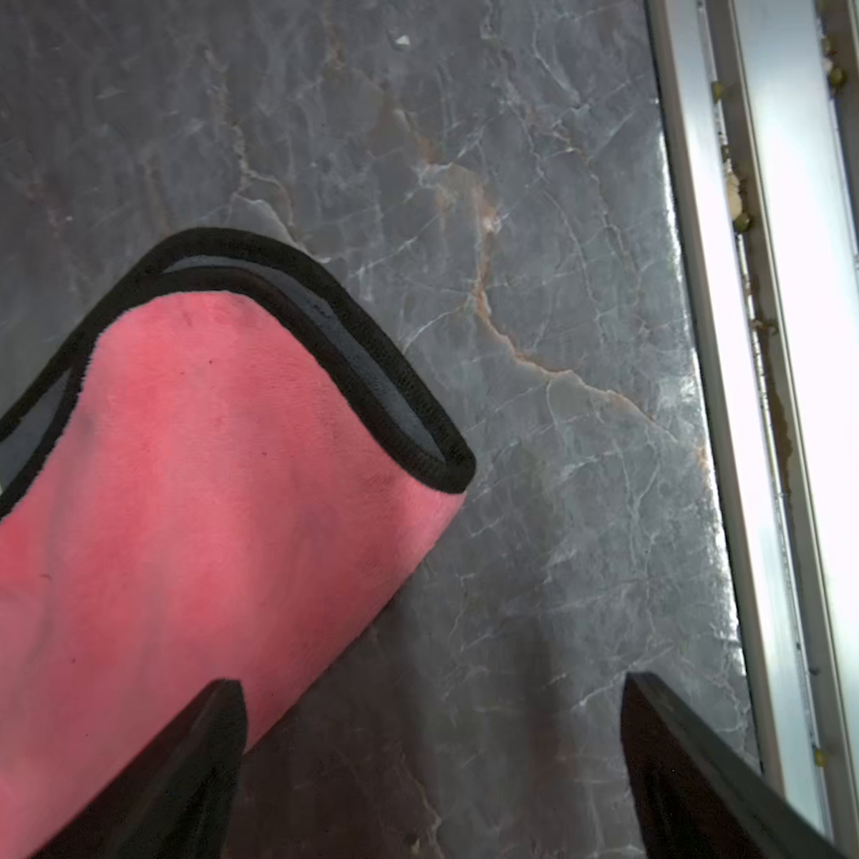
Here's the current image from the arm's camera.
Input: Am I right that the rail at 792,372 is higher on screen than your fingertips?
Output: yes
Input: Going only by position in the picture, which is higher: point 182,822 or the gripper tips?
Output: the gripper tips
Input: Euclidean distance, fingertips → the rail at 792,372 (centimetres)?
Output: 13.1 cm
